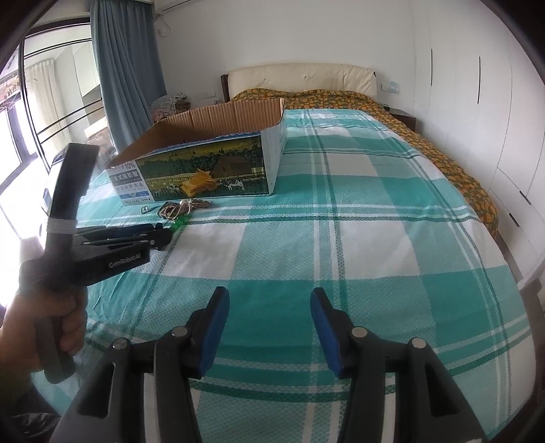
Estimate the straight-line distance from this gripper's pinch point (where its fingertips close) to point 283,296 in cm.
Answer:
3.8

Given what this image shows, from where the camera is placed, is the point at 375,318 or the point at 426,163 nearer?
the point at 375,318

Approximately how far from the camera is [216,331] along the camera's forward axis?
3.45 inches

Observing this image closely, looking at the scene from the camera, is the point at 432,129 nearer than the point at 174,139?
No

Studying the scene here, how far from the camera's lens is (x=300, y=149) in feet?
1.19

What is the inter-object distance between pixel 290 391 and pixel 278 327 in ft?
0.16

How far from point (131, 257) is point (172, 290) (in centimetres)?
5.7

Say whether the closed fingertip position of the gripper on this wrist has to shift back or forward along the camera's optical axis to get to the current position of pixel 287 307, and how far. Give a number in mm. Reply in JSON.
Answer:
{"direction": "forward", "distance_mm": 27}

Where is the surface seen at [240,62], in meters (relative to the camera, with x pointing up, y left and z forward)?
(1.984, 0.316, 1.780)

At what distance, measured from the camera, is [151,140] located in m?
0.38

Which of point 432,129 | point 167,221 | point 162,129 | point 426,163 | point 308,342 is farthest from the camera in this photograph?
point 432,129

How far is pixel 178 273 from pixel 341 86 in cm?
244.5

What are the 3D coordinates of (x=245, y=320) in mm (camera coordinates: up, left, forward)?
(-66, 18, 152)

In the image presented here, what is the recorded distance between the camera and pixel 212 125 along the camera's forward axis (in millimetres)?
386

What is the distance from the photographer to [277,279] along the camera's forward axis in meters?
0.18

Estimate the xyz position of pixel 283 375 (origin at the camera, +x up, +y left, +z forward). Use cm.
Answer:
(-9.4, -1.0, 11.9)

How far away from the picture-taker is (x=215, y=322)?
88 millimetres

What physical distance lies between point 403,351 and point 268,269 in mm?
135

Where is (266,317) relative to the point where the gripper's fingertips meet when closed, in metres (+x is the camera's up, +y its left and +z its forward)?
(-0.026, 0.002, 0.024)

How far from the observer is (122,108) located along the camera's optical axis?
4.007ft

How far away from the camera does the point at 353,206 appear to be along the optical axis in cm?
23.3

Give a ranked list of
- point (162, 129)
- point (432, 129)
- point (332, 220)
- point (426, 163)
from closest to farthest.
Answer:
point (332, 220) < point (426, 163) < point (162, 129) < point (432, 129)

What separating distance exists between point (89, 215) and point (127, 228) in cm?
24.9

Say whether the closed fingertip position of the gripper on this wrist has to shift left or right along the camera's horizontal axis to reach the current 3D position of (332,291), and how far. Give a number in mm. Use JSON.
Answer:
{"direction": "right", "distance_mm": 51}

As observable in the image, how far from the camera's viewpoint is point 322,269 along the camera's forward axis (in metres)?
0.18

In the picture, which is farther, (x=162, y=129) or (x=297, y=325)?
(x=162, y=129)

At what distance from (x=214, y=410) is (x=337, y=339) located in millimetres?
104
